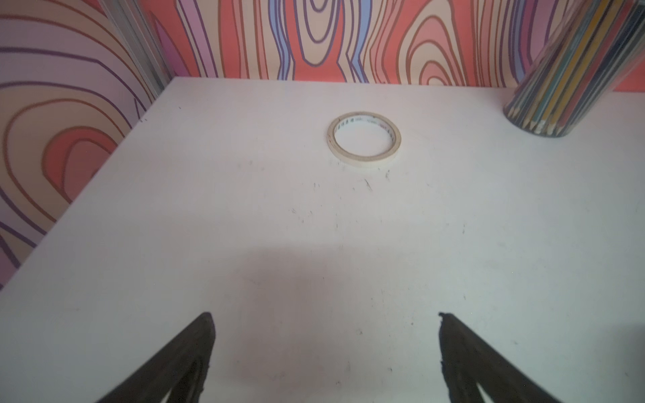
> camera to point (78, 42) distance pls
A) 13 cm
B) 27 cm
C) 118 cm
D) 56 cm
B
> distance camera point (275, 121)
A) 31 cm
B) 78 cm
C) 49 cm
A
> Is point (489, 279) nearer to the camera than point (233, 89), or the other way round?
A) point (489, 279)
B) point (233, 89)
A
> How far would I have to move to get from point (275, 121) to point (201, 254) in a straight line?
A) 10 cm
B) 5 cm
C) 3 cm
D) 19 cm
D
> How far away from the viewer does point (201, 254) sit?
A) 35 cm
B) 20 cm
B
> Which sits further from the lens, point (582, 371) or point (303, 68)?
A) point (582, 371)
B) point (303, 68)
B
